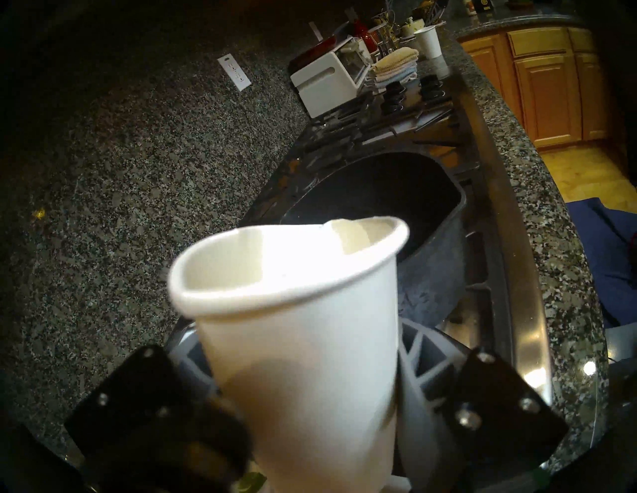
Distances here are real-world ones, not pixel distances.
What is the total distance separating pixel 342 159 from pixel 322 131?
30.0 cm

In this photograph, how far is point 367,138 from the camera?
0.525 m

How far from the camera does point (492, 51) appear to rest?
984 millimetres

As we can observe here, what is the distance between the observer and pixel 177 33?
49.5 cm

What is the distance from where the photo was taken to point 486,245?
206mm

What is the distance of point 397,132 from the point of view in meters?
0.478

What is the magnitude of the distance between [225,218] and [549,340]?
0.619m

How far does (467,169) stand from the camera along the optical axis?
0.929 ft

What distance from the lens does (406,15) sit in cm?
134.4

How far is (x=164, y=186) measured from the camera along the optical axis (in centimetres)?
47.4

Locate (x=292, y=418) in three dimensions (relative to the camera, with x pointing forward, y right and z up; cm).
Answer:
(6.2, -0.7, -4.7)

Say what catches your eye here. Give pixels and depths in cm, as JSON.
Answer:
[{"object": "cup", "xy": [296, 330], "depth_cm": 5.4}, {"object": "pot", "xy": [379, 192], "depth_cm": 24.1}]

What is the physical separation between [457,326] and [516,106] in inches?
65.46

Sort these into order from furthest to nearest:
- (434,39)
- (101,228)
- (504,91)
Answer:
(504,91), (434,39), (101,228)

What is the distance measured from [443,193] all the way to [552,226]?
154mm

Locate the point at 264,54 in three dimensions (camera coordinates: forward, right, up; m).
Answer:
(0.770, -0.191, 0.690)

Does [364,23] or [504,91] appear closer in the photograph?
[504,91]

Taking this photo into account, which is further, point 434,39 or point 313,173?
point 434,39
